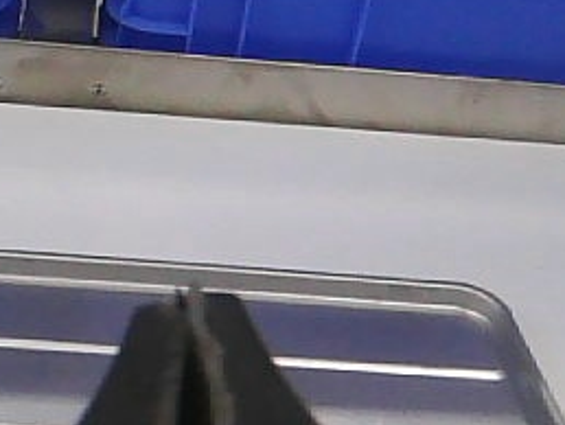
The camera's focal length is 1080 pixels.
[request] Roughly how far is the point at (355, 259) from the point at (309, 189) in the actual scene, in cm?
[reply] About 6.0 cm
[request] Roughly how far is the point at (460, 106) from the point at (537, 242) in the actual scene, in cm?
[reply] About 11.0 cm
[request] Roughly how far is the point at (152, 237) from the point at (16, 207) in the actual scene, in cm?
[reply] About 6.5 cm
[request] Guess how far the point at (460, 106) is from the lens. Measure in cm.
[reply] About 61.8 cm
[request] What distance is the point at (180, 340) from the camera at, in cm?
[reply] About 10.3 cm
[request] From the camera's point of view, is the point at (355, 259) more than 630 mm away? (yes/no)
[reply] No
